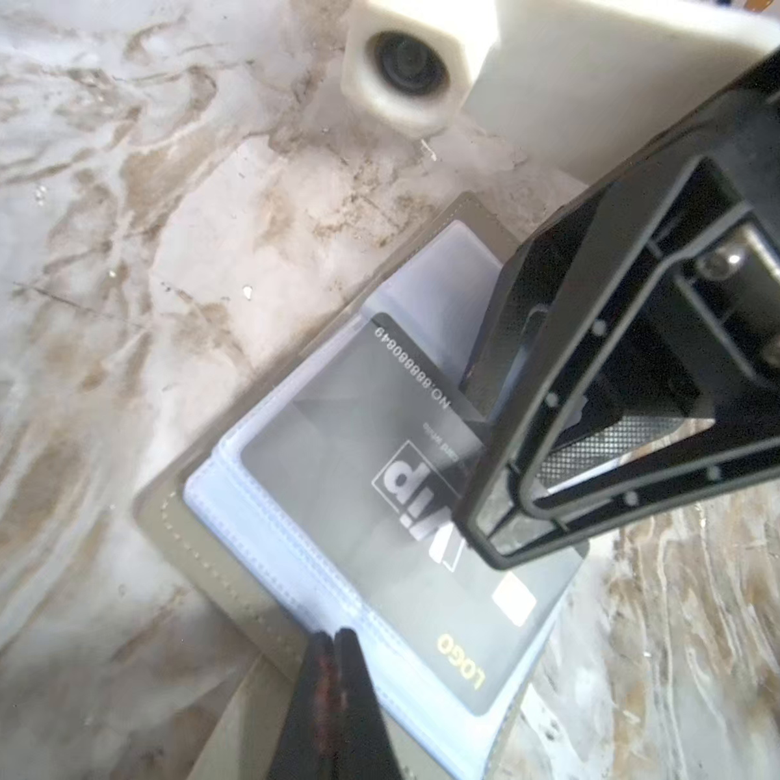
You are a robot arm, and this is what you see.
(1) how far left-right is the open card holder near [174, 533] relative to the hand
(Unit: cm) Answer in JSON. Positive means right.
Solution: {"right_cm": -4}
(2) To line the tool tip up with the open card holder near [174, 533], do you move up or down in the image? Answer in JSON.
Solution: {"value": "up"}
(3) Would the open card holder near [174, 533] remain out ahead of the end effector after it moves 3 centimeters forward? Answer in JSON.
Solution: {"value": false}
